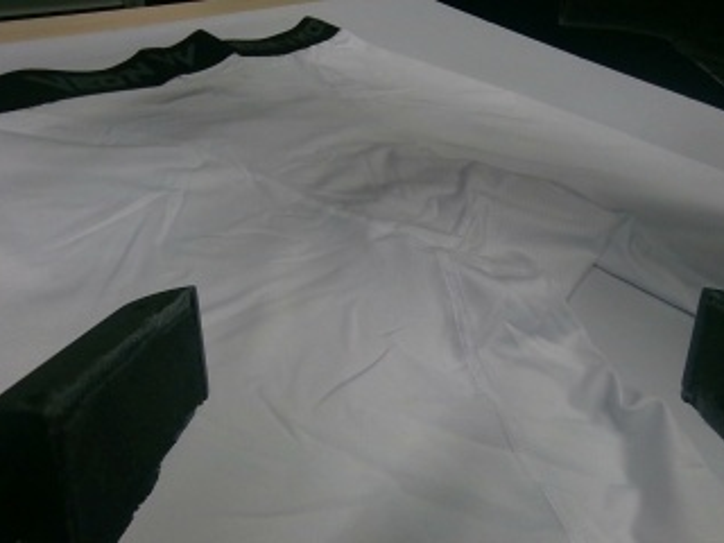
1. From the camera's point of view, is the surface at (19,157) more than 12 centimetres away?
Yes
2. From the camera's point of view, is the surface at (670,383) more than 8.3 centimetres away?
Yes
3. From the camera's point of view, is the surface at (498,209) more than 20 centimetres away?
Yes
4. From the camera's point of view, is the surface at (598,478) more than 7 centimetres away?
Yes
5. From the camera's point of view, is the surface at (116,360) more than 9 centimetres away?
No
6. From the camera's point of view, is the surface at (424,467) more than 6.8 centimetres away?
Yes
